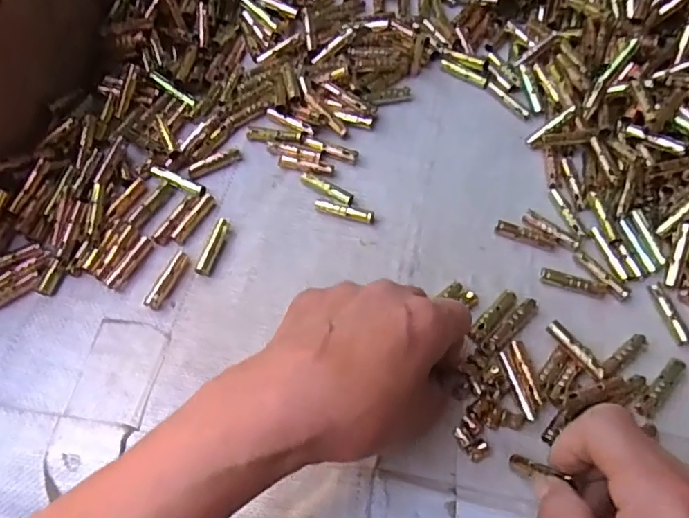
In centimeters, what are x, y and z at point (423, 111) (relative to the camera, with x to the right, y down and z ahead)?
(6.0, -11.3, 42.1)

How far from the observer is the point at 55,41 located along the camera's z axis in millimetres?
371

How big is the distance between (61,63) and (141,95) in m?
0.059

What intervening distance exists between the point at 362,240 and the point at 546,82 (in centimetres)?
18.9

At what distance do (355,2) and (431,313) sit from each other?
337mm

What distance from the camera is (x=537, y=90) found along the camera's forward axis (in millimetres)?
415

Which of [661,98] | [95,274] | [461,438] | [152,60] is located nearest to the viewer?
[461,438]

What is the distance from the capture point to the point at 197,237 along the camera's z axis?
1.187 feet

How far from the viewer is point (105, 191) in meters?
0.368

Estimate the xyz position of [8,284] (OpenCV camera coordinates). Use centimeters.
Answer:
(-20.5, 1.5, 33.7)

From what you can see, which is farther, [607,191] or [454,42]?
[454,42]

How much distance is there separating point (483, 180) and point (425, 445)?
18.8cm

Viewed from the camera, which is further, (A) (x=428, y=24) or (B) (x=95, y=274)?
(A) (x=428, y=24)

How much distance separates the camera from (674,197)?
0.360 metres

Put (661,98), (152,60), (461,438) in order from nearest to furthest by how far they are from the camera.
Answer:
(461,438), (661,98), (152,60)

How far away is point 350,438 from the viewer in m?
0.215

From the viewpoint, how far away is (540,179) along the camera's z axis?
0.386 metres

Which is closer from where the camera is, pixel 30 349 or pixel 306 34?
pixel 30 349

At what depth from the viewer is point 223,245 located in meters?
0.359

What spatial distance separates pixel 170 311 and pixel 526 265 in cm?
22.5

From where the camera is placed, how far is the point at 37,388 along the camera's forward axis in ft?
1.021

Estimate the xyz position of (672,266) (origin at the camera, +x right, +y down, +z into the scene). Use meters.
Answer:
(0.203, 0.005, 0.343)

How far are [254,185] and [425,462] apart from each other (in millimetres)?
214
